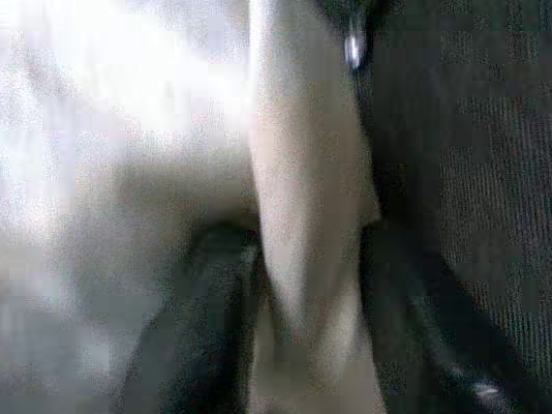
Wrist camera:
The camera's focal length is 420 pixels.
By what amount is the spot at pixel (423, 223) deeper than the spot at pixel (198, 39)?
Answer:
35 mm
Any idea how far the pillowcase at (305, 203) is from the spot at pixel (170, 157)?
Answer:
26 mm
Tell me the distance between the spot at pixel (165, 138) and the spot at pixel (423, 223).
Answer:
75 mm
Under 37 mm from the camera, the pillowcase at (305, 203)? Reply YES or NO.
Answer:
NO
Distance of the spot at pixel (426, 323) from the lens?
Answer:
63 mm
Along the viewing direction, how far away is the spot at pixel (310, 148)?
Answer:
73 mm
What's the depth of the spot at pixel (282, 201) in this frame?
Answer:
73 mm
